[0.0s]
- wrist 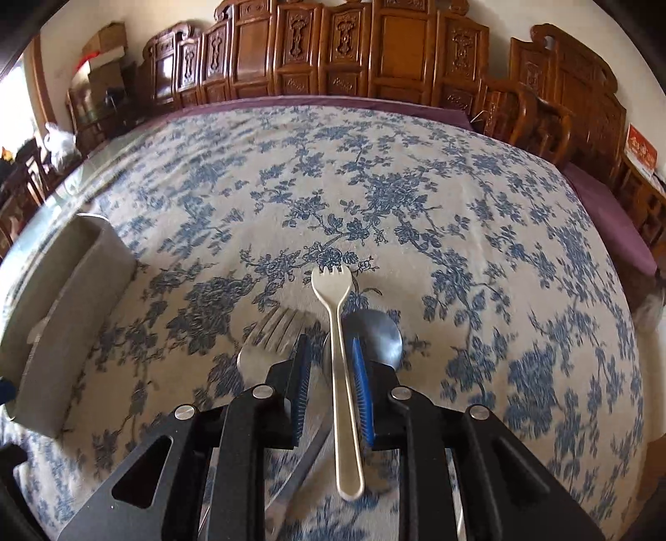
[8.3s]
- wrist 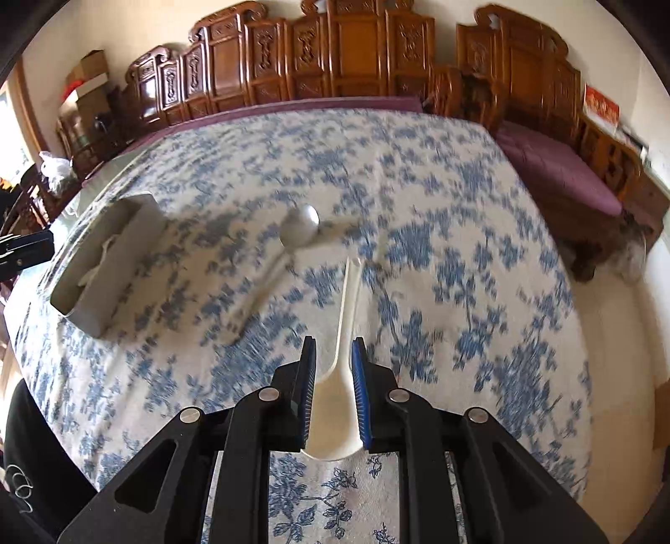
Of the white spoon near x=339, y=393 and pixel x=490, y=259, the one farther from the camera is pixel x=490, y=259.
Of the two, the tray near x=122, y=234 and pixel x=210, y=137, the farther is pixel x=210, y=137.
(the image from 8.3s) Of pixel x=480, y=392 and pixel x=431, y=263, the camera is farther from pixel x=431, y=263.
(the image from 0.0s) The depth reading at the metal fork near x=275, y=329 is 155 millimeters.
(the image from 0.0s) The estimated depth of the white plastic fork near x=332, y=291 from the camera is 148 millimeters.
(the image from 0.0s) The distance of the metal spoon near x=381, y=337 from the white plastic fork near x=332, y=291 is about 39 millimeters.
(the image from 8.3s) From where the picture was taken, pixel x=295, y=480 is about 137 millimeters away.
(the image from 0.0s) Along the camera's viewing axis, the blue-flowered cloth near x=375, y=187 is 243 millimeters out.
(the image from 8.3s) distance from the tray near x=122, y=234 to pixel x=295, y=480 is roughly 319 millimeters
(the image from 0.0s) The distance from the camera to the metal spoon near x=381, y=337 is 130 millimeters.
